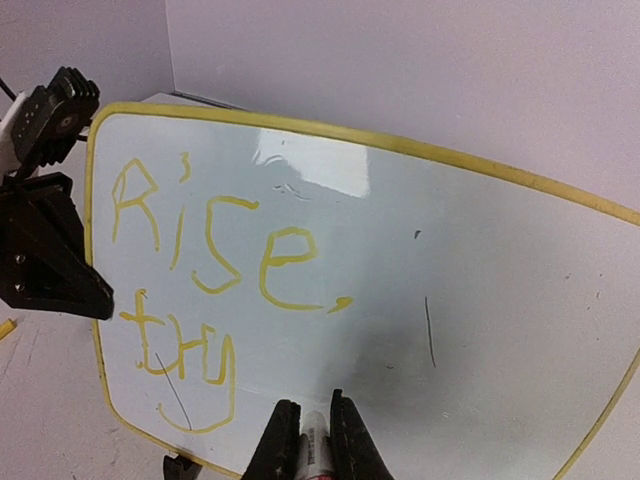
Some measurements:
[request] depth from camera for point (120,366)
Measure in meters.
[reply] 0.183 metres.
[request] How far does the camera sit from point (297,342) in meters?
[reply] 0.149 metres.
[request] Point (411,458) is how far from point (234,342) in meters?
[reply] 0.112 metres.
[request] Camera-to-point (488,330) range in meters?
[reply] 0.128 metres.
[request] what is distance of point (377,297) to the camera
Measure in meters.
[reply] 0.136 metres.
